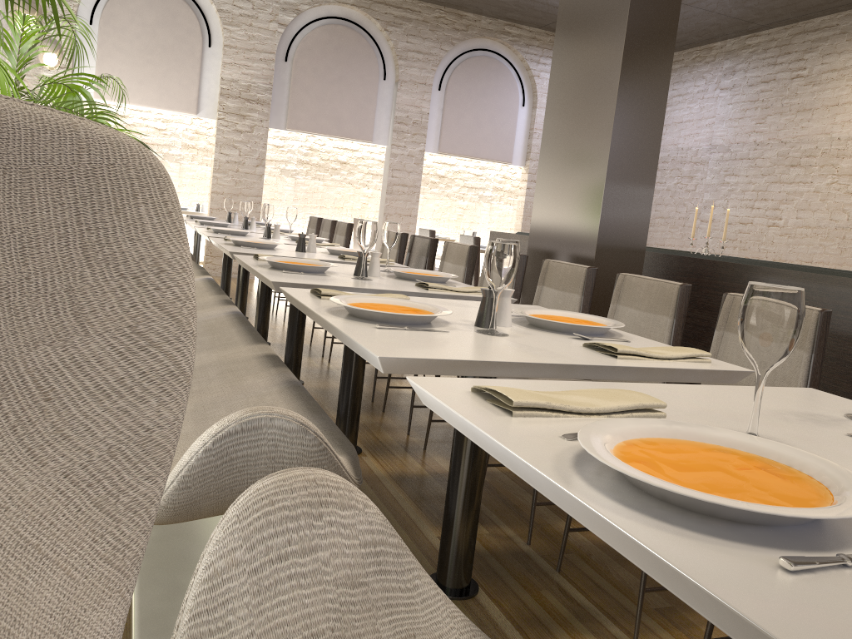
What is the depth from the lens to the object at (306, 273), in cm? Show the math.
Opposite edges: (283, 272), (324, 274)
Physical size across the line of sight: about 16.0 cm
Size in the image = sqrt((324 - 283)^2 + (274 - 272)^2) = 41 px
Focal length: about 740 px
Depth = focal length * physical size / size in the image = 740 * 16.0 / 41 = 288.8 cm
